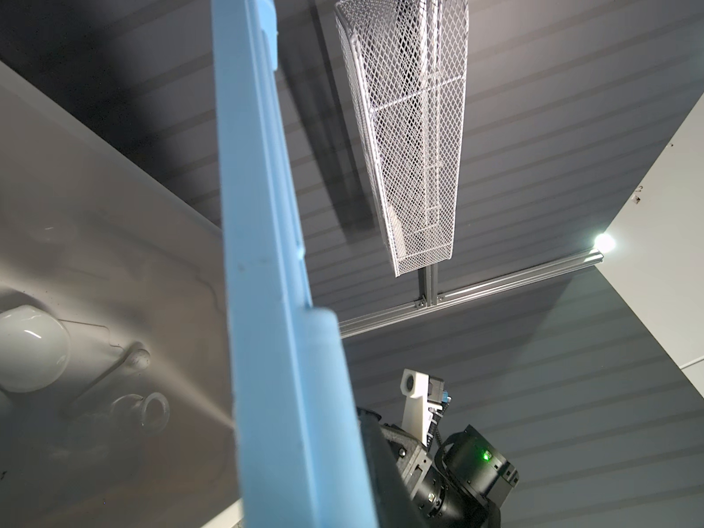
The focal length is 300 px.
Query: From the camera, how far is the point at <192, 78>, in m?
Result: Roughly 0.368 m from the viewpoint.
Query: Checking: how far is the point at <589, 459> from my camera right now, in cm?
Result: Somewhere near 69.0 cm.
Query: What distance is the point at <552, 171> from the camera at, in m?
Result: The camera is 0.619 m from the point at <552, 171>.
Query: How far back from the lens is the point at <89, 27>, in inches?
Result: It's 12.2 in away.
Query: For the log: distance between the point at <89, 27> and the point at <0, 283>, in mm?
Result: That's roughly 271 mm.
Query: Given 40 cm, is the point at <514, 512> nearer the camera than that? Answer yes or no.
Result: no
